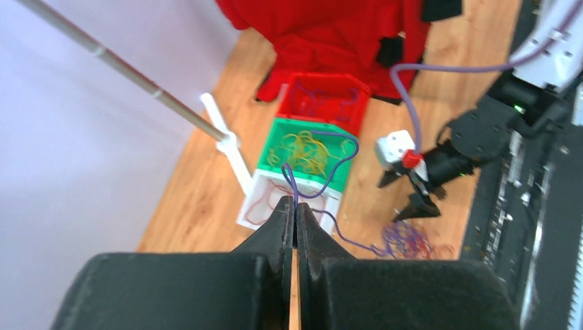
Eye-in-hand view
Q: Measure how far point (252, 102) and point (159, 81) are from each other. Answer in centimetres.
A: 23.3 centimetres
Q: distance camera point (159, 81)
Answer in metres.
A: 0.714 metres
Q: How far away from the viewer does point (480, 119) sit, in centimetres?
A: 34.3 centimetres
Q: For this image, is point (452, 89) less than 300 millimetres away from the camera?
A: Nope
